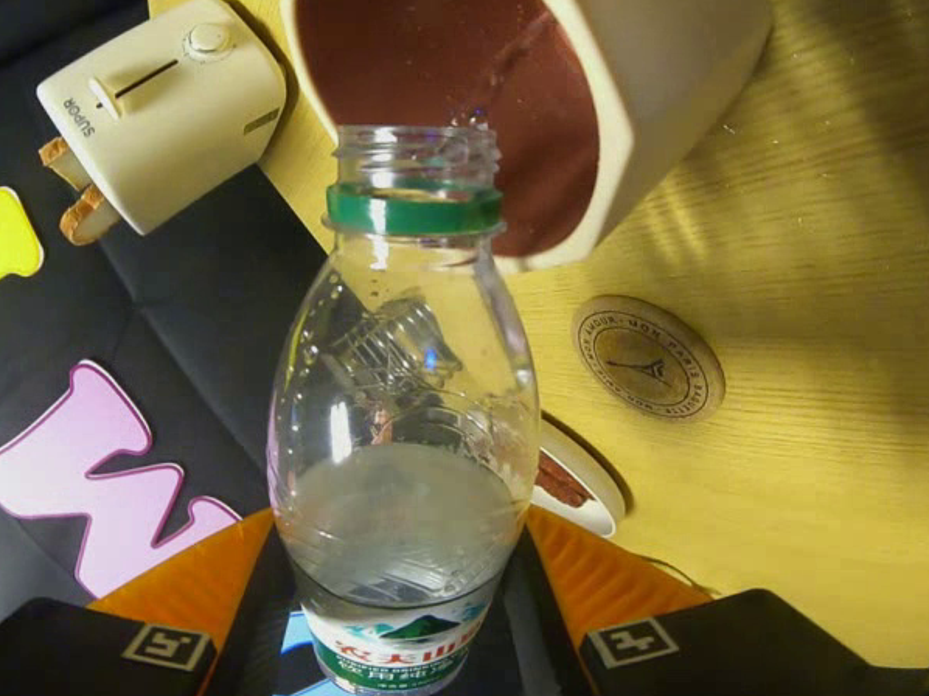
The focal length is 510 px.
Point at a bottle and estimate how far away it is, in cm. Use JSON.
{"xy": [403, 410], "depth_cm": 9.1}
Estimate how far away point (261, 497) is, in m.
0.64
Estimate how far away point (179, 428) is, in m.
0.62
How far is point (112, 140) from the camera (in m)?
0.29
